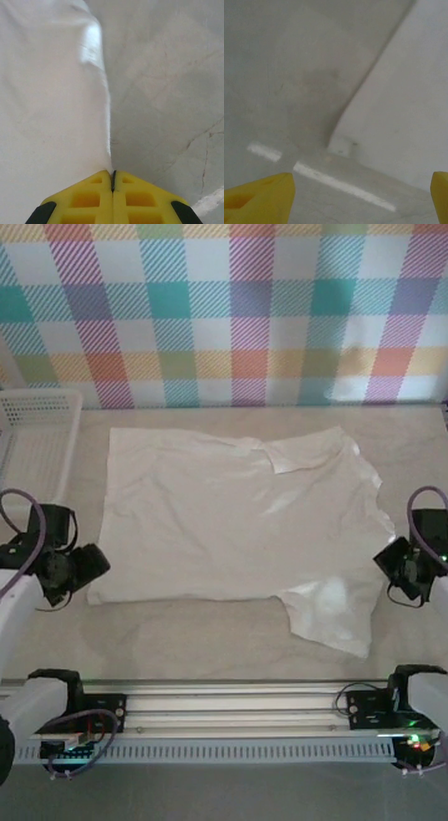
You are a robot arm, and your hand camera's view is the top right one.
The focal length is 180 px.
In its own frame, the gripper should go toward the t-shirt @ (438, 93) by 3.2 in to the right and 0.3 in up.
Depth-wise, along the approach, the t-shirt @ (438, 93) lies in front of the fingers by 4.4 in.
